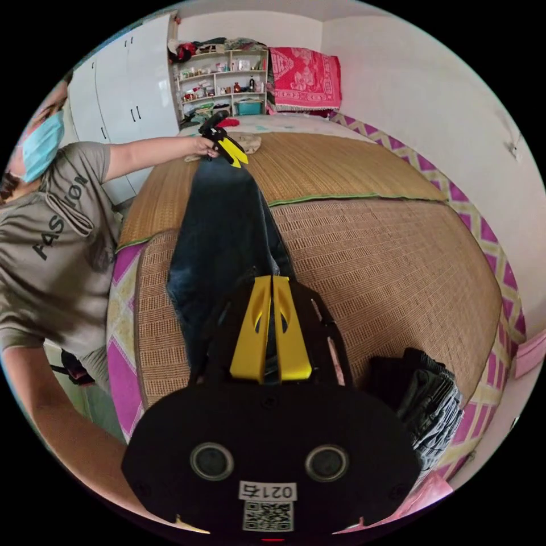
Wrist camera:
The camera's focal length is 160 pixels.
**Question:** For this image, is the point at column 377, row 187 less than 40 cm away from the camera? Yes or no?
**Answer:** No.

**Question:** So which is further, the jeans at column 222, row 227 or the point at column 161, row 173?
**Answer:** point at column 161, row 173

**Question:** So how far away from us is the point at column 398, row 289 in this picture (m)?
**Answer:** 0.419

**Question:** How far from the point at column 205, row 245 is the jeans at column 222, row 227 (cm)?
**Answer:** 7.8

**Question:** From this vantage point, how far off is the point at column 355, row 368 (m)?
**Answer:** 0.314

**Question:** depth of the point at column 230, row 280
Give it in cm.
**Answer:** 38.9

